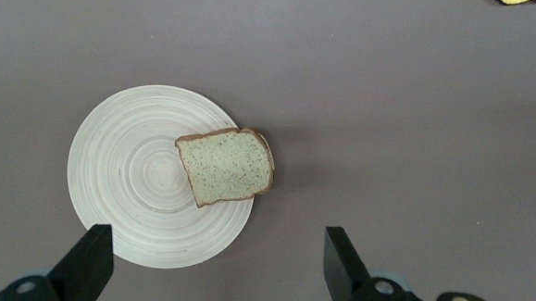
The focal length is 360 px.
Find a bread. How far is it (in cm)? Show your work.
Location: (228, 162)
Edge pixels: (220, 130), (232, 199)
Size in the image = sqrt((232 - 220)**2 + (199 - 130)**2) = 70 px
True size ~ 10.8 cm
Depth = focal length * true size / size in the image = 360 * 10.8 / 70 = 55.5 cm
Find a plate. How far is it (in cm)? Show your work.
Location: (127, 181)
Edge pixels: (137, 87), (175, 267)
Size in the image = sqrt((175 - 137)**2 + (267 - 87)**2) = 184 px
True size ~ 30.5 cm
Depth = focal length * true size / size in the image = 360 * 30.5 / 184 = 59.7 cm
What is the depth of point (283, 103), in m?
0.570
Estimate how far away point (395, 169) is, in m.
0.574
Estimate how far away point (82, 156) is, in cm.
58.8
